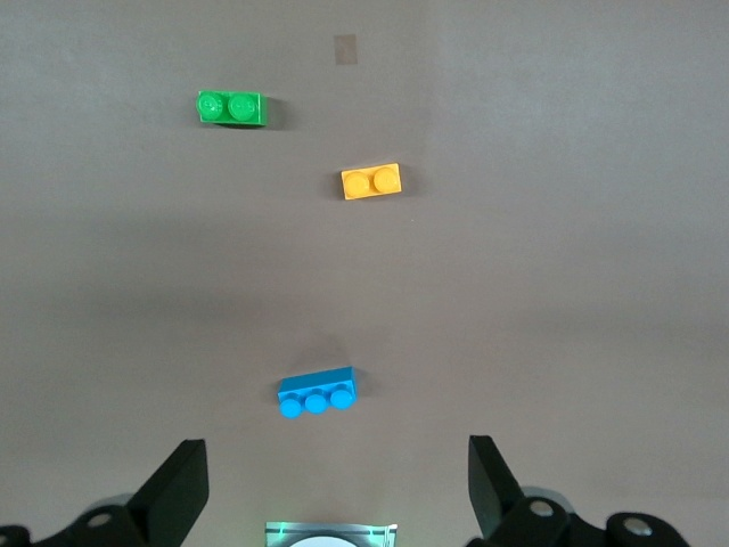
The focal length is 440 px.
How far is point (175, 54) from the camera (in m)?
0.474
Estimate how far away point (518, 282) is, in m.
0.557
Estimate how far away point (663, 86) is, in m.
0.494
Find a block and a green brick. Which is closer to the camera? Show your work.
Block: pixel (314, 392), depth ≈ 54.2 cm
Green brick: pixel (219, 107), depth ≈ 44.1 cm
Compare the depths: 44.1 < 54.2
Closer to the camera: green brick
